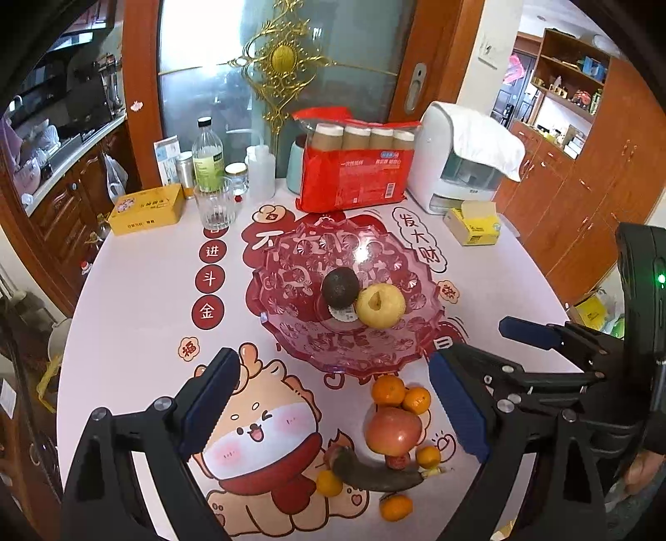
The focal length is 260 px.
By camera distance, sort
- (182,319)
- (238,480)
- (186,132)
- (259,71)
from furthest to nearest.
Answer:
(186,132) > (259,71) > (182,319) > (238,480)

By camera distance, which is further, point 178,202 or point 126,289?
point 178,202

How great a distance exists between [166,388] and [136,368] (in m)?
0.06

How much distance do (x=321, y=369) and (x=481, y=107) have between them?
842mm

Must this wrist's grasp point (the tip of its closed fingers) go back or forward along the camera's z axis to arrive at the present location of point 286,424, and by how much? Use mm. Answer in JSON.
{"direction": "forward", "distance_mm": 154}

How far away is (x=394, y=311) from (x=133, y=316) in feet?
1.38

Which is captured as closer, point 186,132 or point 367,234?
point 367,234

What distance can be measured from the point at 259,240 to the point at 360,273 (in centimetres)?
20.4

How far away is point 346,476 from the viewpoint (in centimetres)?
21.1

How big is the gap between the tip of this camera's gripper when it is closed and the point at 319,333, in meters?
0.25

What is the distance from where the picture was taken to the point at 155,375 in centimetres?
28.6

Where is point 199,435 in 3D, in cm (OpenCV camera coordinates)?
(-4.5, 5.2, 6.8)

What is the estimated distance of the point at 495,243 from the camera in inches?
23.65

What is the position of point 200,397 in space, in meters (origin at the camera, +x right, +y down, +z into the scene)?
(-0.046, 0.040, 0.074)

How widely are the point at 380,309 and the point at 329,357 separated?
102 millimetres

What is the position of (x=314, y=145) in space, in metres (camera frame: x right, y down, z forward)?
(-0.033, -0.264, 0.442)

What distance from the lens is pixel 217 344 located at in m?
0.34

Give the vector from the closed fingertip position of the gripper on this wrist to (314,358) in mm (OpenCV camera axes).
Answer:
(-19, 51, 152)

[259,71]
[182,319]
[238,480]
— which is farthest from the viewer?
[259,71]

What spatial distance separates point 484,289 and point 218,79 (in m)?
0.78

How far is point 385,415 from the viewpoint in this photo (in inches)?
10.41

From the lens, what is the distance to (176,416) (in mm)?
65

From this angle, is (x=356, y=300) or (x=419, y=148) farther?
(x=419, y=148)

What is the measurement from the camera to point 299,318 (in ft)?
1.23

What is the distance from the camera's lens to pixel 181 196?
1.647 feet

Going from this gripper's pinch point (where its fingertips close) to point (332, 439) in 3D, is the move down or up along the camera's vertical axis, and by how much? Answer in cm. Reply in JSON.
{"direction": "down", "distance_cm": 16.4}

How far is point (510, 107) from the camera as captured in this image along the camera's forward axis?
1759mm
